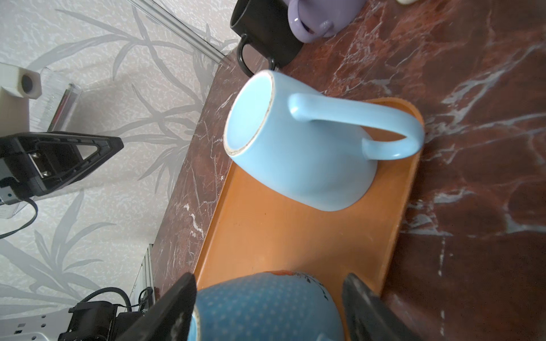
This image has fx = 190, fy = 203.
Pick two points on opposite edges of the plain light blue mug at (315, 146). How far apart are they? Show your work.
Physical size: about 12.0 cm
Edges: (227, 119), (376, 165)
Size in the image = sqrt((376 - 227)^2 + (165 - 119)^2) = 156 px
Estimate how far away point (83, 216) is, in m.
0.623
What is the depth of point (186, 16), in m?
0.616
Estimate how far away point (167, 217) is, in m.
0.644
